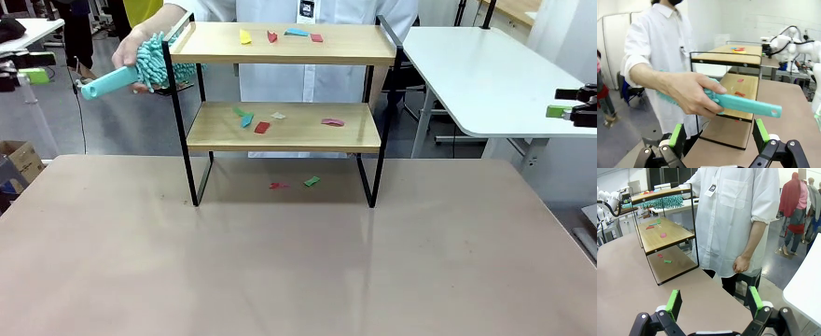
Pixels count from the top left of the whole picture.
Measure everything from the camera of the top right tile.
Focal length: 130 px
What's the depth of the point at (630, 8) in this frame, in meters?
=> 2.282 m
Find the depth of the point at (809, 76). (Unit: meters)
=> 1.749 m
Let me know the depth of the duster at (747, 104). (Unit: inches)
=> 8.8 in
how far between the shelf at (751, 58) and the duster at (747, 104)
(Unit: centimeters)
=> 18.3 cm
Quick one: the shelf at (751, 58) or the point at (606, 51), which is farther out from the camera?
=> the point at (606, 51)
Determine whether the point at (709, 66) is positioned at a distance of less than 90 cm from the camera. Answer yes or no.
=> no
